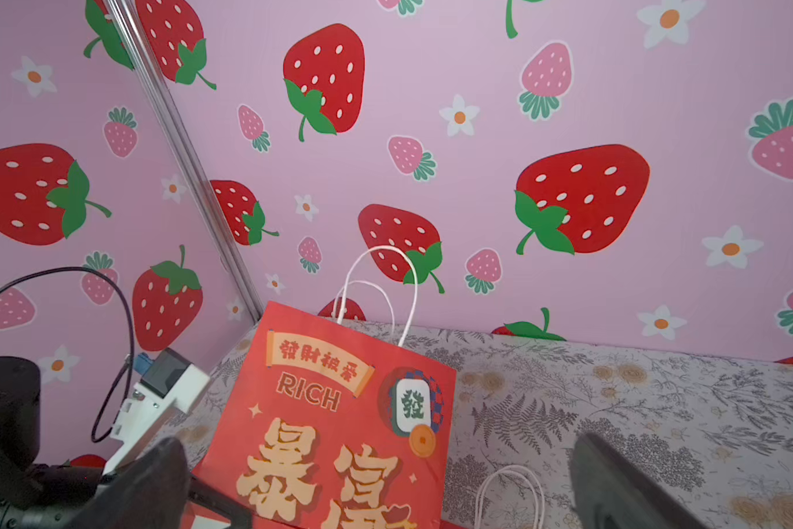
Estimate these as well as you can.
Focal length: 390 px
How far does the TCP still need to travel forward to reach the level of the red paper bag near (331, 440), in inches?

About 6.5 in

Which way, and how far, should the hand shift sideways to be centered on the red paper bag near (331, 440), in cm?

4.1 cm left

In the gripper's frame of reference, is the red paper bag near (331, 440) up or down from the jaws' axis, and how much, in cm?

20.7 cm down

